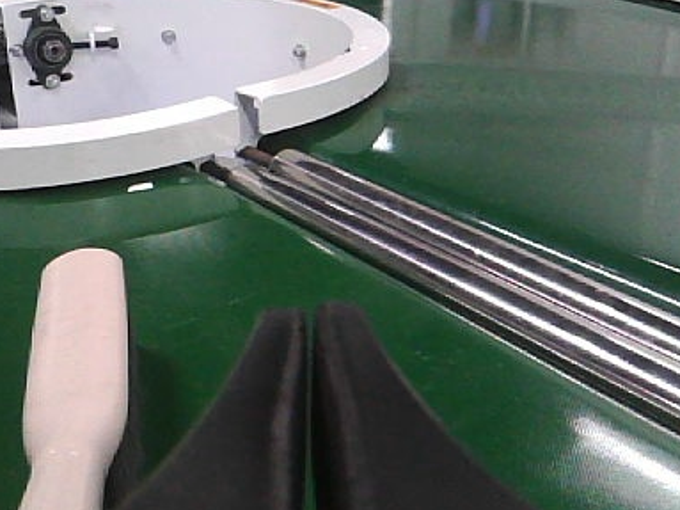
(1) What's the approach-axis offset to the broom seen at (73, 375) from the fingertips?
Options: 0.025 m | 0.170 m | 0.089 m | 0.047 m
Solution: 0.170 m
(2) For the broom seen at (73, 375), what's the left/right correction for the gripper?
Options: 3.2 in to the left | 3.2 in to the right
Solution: 3.2 in to the left
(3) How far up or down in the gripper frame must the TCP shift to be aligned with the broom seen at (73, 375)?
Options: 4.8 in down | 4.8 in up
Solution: 4.8 in down
